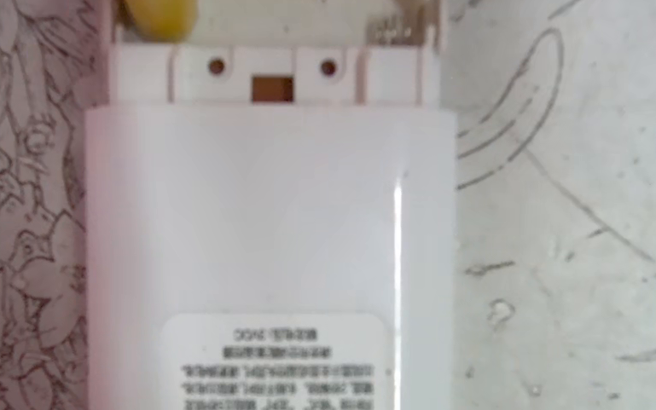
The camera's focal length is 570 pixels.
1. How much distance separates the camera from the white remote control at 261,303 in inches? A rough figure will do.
3 in
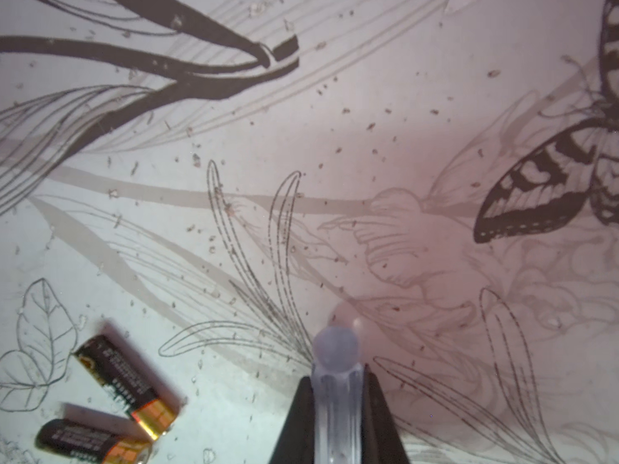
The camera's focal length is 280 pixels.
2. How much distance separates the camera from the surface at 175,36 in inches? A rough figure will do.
4 in
